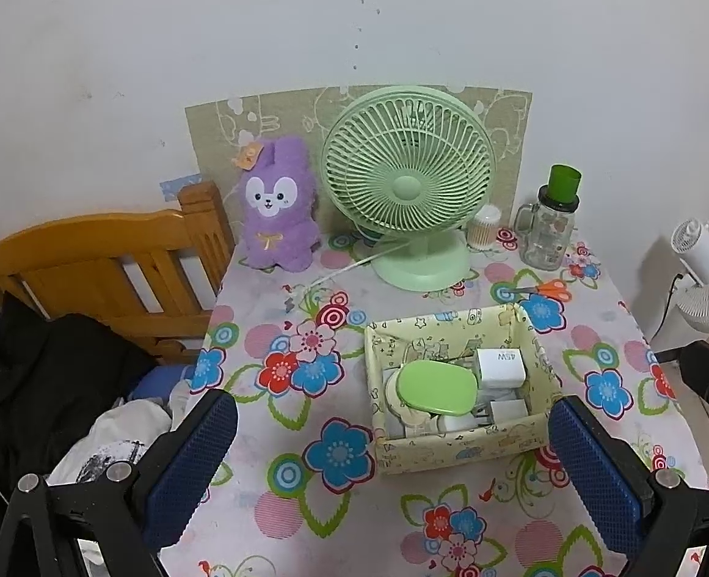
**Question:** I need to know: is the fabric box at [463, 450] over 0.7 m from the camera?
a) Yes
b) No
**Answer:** b

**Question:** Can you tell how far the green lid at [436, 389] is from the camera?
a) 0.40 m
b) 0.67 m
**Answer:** a

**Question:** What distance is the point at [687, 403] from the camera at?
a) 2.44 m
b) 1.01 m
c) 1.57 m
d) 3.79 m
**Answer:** b

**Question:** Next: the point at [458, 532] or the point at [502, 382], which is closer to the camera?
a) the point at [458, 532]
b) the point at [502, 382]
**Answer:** a

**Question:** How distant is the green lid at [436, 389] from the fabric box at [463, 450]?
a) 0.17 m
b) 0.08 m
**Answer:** b

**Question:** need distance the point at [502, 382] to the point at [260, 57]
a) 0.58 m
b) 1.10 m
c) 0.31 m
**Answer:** a

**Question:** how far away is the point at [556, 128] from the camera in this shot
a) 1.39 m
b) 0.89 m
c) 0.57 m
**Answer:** c

